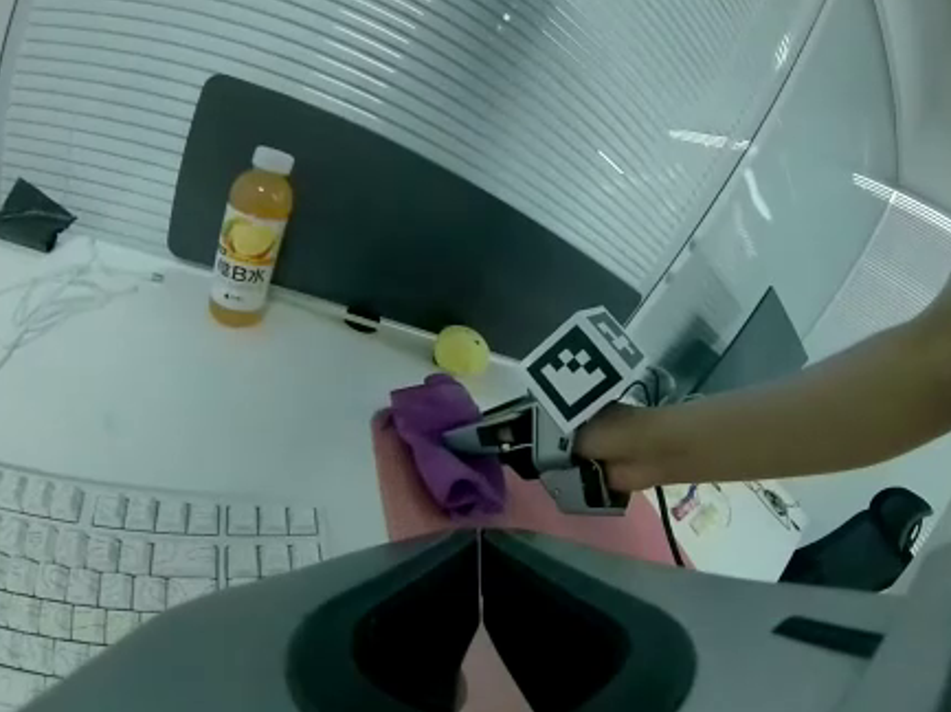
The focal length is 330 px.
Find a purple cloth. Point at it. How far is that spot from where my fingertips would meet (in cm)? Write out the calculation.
Where the fingertips would meet: pixel (503, 521), depth ≈ 11.0 cm
Purple cloth: pixel (468, 486), depth ≈ 29.8 cm
Forward = object depth - fingertip depth = 29.8 - 11.0 = 18.8 cm
Right of the fingertips ≈ -1.9 cm
Down from the fingertips ≈ 5.6 cm
Straight-line distance = √(forward² + right² + down²) = √(18.8² + (-1.9)² + 5.6²) = 19.7 cm
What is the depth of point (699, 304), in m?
0.789
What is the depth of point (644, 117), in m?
0.450
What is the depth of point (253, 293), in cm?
31.6
